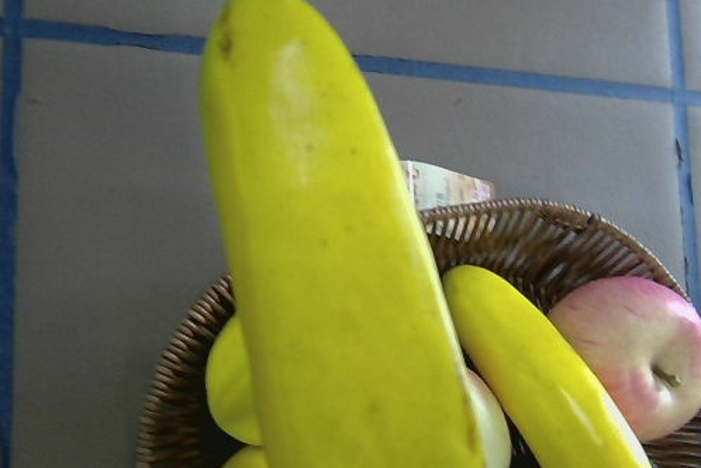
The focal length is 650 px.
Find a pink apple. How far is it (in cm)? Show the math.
Position in the image: (634, 330)
Edge pixels: (597, 279), (696, 413)
Apparent span = √((696 − 597)² + (413 − 279)²) = 167 px
Physical span ≈ 7.9 cm
Depth = focal length × physical span ÷ apparent span = 650 × 7.9 ÷ 167 = 30.7 cm
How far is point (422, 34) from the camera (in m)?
0.383
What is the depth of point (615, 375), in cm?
30.2
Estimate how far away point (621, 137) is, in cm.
41.1
